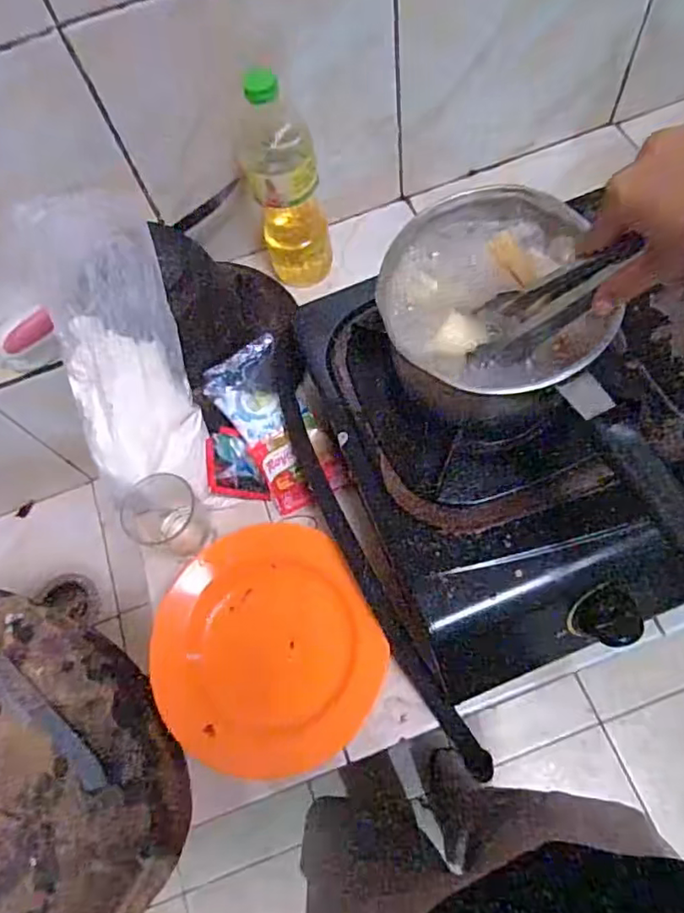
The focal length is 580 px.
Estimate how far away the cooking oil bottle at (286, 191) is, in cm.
60.8
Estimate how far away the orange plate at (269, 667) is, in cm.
52.8
